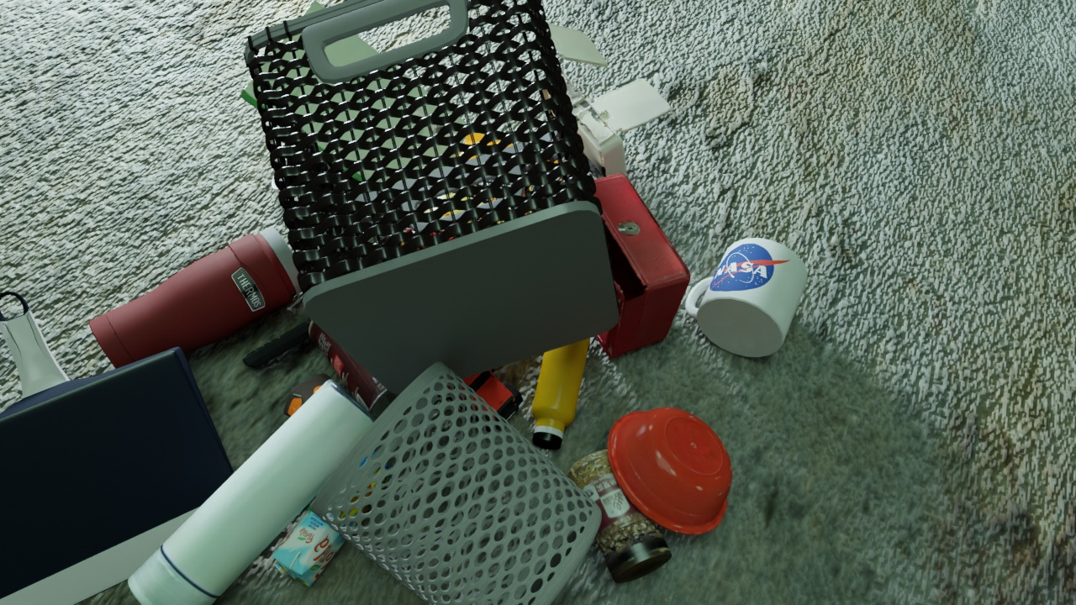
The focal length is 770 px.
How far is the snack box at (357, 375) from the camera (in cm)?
77.2
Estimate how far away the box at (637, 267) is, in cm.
81.5
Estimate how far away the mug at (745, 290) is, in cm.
82.6
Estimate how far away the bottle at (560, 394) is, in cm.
77.4
